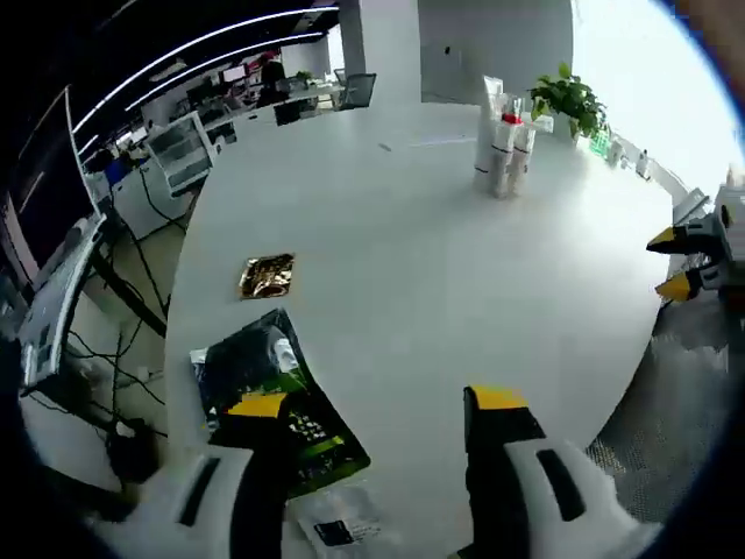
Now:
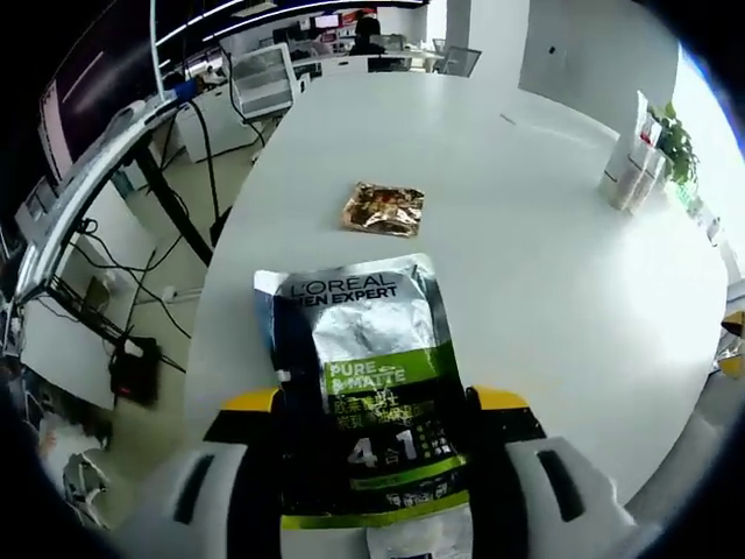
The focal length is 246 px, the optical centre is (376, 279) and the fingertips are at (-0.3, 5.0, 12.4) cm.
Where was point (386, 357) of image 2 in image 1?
[270, 381]
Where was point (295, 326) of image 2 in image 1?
[219, 382]
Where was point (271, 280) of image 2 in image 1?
[200, 355]
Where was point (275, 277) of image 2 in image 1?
[201, 353]
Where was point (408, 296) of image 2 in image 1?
[275, 339]
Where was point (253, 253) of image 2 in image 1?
[188, 332]
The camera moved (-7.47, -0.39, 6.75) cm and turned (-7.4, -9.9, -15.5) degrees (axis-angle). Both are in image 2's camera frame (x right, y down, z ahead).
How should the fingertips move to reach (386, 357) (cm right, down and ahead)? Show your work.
Same point in image 1: (270, 381)
Lens distortion: too large to triangulate
Estimated depth ≈ 12.7 cm
Right of the camera ≈ 0.6 cm
Down from the camera ≈ 4.2 cm
From the fingertips = (right, down, depth) - fingertips = (0.6, 4.2, 12.7) - (-0.3, 5.0, 12.4) = (0.9, -0.8, 0.3) cm
Would closing now pinch that exact spot? yes
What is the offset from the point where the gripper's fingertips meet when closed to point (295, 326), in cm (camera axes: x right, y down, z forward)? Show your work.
Same point in image 1: (219, 382)
Lens distortion: too large to triangulate
Estimated depth ≈ 13.9 cm
Right of the camera ≈ -4.8 cm
Down from the camera ≈ 2.8 cm
From the fingertips = (right, down, depth) - fingertips = (-4.8, 2.8, 13.9) - (-0.3, 5.0, 12.4) = (-4.5, -2.2, 1.5) cm
Would closing now pinch that exact spot? no
